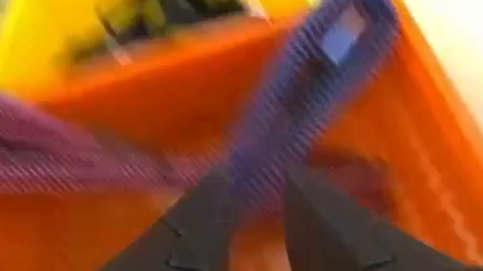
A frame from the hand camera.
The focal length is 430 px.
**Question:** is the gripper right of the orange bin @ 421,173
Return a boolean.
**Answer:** False

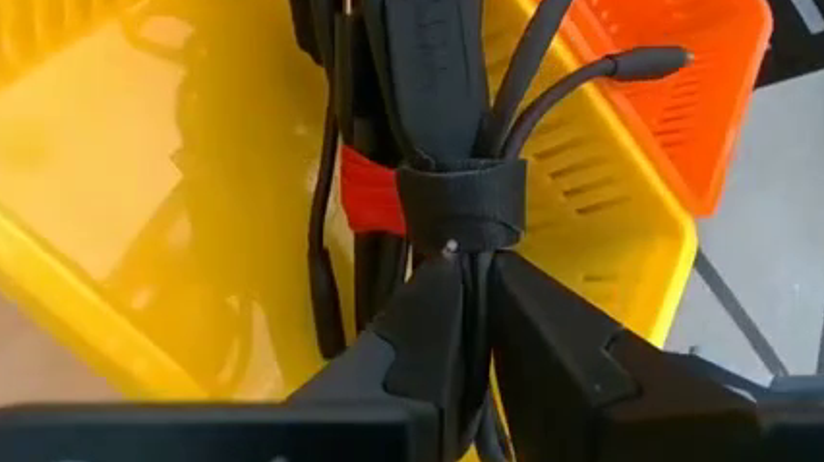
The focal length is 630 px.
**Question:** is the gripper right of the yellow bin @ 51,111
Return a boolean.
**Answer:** True

